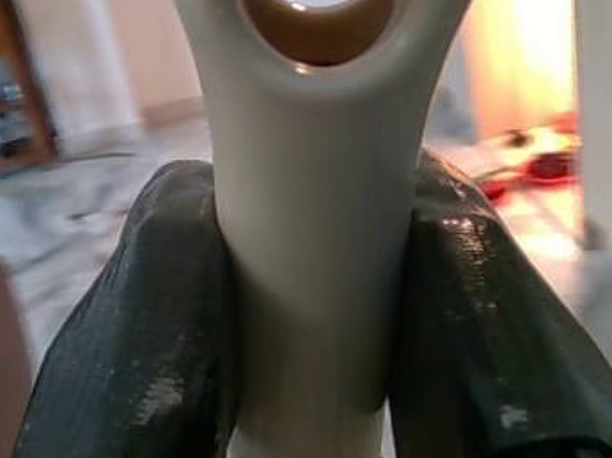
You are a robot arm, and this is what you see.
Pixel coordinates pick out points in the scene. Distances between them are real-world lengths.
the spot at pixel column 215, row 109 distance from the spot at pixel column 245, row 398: 3.6 centimeters.
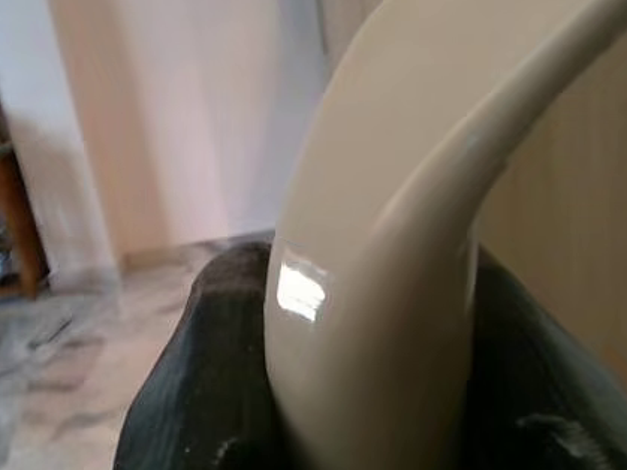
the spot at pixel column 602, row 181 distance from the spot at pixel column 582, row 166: 3.6 centimeters.
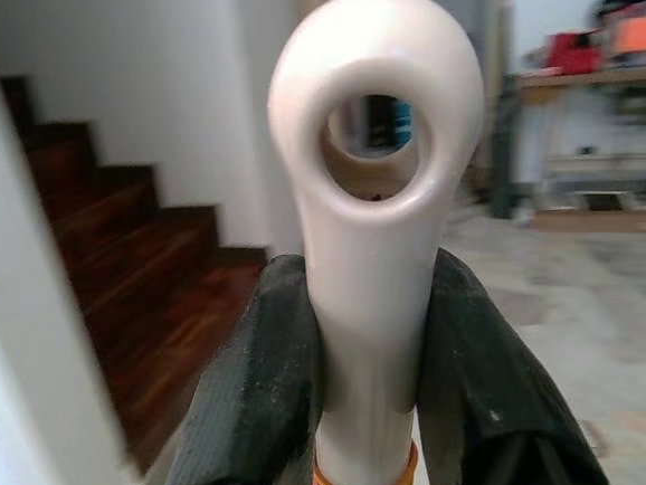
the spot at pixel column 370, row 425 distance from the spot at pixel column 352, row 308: 2.8 centimeters.
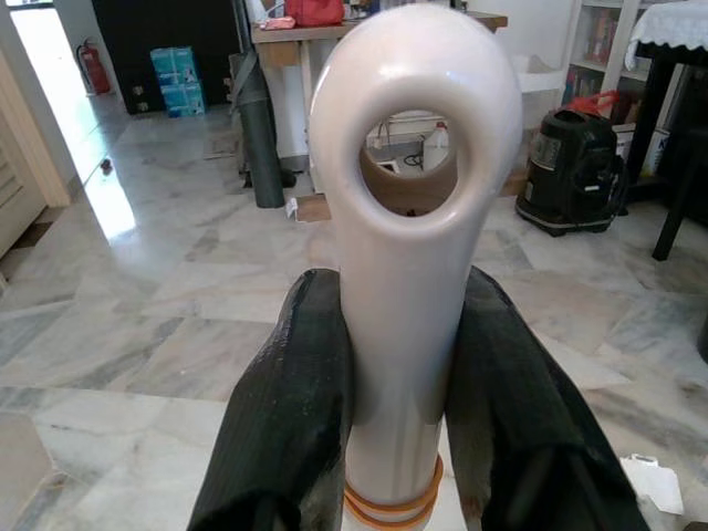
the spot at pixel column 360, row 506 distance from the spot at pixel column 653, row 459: 104.2 centimeters.
